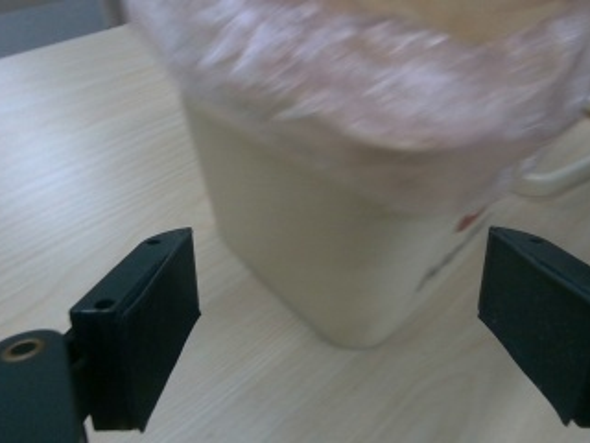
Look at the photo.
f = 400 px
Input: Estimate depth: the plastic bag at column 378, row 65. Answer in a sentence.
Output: The distance between the lens and the plastic bag at column 378, row 65 is 12.0 centimeters.
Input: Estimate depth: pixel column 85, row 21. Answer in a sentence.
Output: The distance between the lens and pixel column 85, row 21 is 212.2 centimeters.
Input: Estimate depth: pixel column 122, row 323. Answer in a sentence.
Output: The distance between the lens and pixel column 122, row 323 is 6.7 centimeters.
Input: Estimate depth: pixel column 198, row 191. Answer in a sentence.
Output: The distance between the lens and pixel column 198, row 191 is 30.3 centimeters.
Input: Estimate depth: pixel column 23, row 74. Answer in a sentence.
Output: The distance between the lens and pixel column 23, row 74 is 41.9 centimeters.
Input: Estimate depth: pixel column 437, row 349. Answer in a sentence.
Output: The distance between the lens and pixel column 437, row 349 is 22.0 centimeters.
